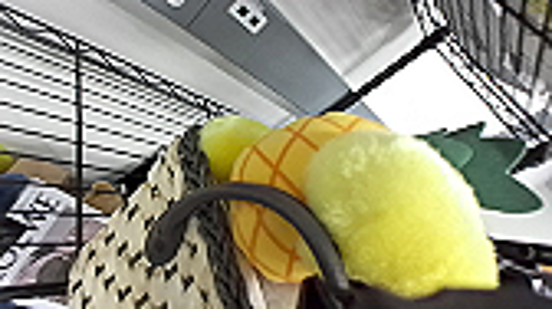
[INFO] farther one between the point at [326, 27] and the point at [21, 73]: point at [326, 27]
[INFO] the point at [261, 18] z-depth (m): 0.514
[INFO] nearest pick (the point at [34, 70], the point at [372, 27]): point at [34, 70]
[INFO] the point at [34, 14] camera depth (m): 0.426
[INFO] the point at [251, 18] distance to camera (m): 0.510
